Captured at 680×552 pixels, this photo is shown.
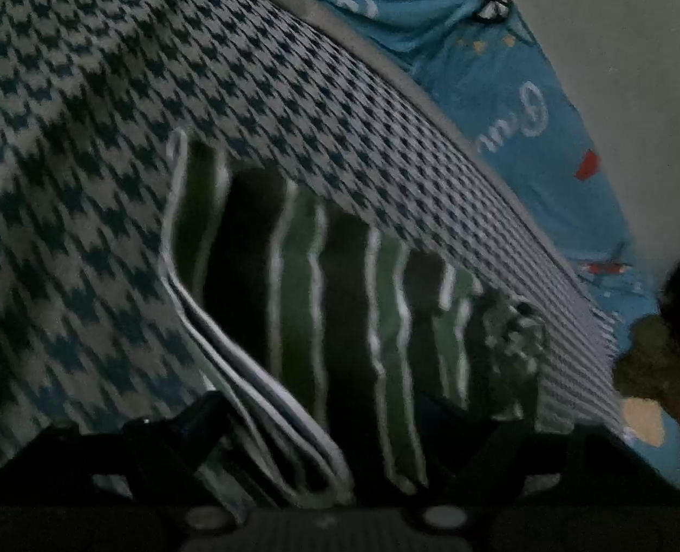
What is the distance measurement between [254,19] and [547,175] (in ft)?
1.588

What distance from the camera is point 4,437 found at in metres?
0.092

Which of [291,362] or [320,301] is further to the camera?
[320,301]

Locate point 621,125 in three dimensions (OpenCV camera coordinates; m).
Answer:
(0.512, -0.282, 0.565)

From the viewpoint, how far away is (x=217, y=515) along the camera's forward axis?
0.058m

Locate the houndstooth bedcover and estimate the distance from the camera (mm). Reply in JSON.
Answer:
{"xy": [45, 174], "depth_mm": 133}

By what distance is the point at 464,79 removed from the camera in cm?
43.4

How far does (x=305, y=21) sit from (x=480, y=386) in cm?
37.1

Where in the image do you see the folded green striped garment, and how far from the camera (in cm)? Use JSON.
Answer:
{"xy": [348, 309], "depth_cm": 23.3}

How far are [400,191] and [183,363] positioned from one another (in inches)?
9.28

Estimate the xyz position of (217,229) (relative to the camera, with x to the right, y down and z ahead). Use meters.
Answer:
(-0.058, -0.023, 0.187)

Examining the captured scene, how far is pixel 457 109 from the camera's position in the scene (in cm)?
46.3

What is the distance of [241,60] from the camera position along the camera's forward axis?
9.92 inches

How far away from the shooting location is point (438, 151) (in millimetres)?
422

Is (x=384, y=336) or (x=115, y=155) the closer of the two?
(x=115, y=155)

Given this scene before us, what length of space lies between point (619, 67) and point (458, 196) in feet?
1.389

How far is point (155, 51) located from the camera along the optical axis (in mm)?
201

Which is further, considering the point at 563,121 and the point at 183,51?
the point at 563,121

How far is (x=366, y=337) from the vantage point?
23.5cm
